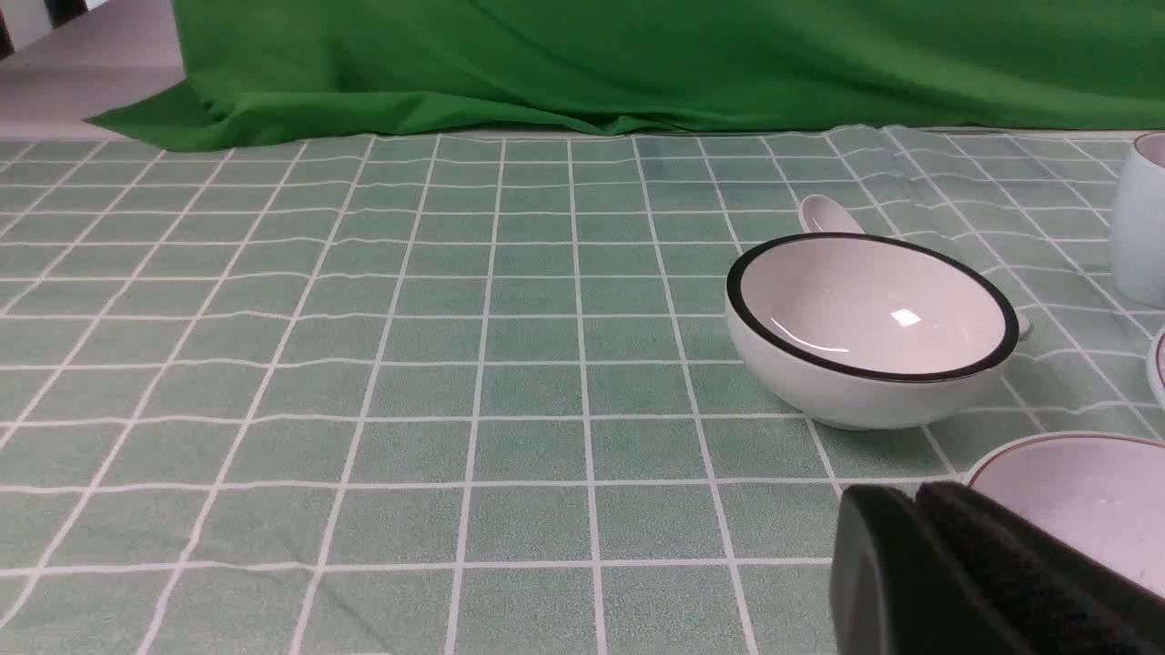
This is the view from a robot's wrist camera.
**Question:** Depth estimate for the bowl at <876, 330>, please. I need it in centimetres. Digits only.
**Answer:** 36.5

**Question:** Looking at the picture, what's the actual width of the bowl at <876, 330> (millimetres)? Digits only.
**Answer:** 103

